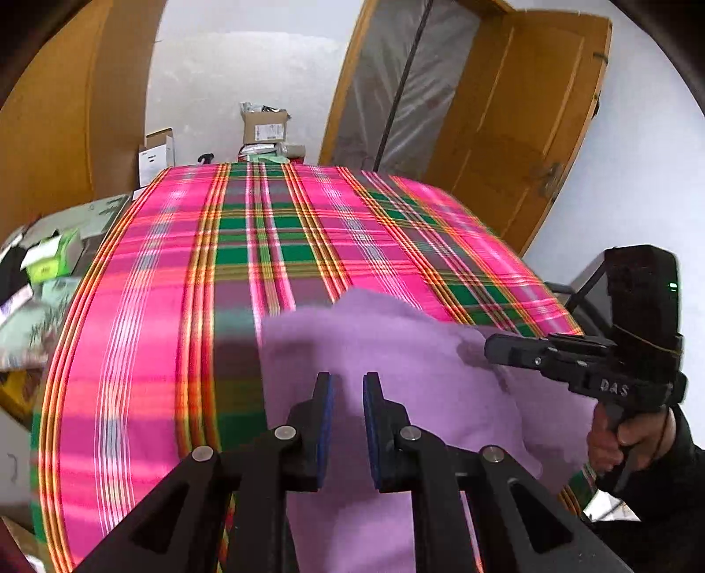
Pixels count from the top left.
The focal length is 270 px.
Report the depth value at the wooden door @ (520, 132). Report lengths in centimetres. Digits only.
91.2

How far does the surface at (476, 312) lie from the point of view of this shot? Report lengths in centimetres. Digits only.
31.0

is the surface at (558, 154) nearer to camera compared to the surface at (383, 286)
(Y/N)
N

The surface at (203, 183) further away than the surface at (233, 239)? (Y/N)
Y

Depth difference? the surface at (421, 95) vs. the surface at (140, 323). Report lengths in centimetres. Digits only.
114.9

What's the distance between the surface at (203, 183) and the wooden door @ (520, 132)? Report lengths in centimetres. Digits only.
135.3

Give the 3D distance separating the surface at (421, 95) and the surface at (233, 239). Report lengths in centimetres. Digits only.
177.8

